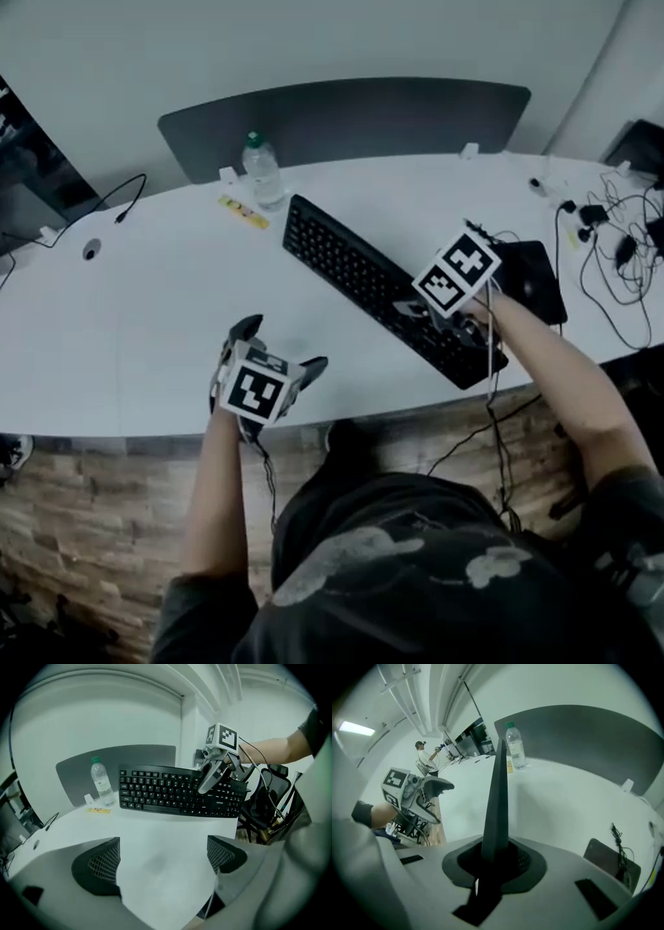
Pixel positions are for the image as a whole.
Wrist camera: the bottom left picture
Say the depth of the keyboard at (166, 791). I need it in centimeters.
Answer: Close to 21.4 cm.
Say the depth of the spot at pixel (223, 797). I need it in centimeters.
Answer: Close to 21.6 cm.
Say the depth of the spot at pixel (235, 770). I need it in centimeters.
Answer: Close to 16.5 cm.
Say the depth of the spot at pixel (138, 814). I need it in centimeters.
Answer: Close to 29.5 cm.
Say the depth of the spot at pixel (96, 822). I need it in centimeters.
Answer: Close to 23.9 cm.
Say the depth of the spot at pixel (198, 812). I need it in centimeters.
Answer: Close to 22.9 cm.
